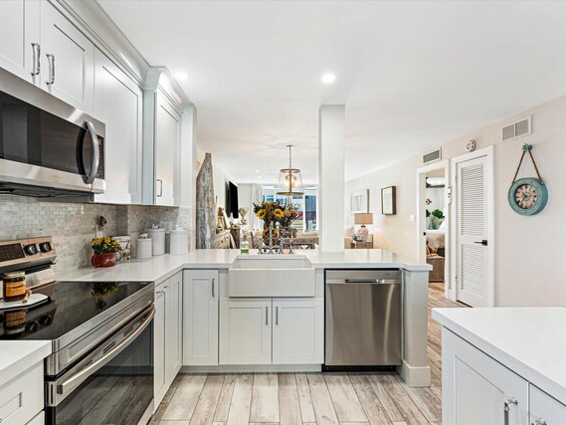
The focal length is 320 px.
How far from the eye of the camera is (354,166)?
7.69 meters

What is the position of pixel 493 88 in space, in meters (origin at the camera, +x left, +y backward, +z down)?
(-1.82, -2.85, -1.07)

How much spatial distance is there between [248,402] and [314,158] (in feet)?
16.6

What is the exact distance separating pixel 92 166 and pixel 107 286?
2.10 feet

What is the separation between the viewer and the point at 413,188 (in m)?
6.21

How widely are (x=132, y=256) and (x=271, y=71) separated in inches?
76.2

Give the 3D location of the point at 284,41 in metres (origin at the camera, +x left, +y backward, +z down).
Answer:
(-0.01, -2.04, -1.08)

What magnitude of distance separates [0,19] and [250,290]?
6.61 feet

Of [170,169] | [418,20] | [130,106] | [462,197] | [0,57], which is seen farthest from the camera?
[462,197]

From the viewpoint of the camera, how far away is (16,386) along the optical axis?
0.87 metres

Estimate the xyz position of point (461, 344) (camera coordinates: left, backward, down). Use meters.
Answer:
(-0.65, -1.21, 0.49)

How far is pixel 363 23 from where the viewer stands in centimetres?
186

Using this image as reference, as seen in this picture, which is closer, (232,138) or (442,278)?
(232,138)

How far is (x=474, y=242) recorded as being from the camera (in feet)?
14.5

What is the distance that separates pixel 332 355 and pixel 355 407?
1.44 feet

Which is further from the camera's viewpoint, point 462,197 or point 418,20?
point 462,197

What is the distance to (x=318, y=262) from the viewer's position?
2564mm

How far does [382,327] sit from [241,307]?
1.11m

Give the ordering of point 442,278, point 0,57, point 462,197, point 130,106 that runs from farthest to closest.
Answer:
1. point 442,278
2. point 462,197
3. point 130,106
4. point 0,57

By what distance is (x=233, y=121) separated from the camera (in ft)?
12.6

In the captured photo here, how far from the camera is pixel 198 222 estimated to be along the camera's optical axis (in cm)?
353

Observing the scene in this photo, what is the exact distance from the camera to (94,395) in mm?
1198

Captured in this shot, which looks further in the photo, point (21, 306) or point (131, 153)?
point (131, 153)
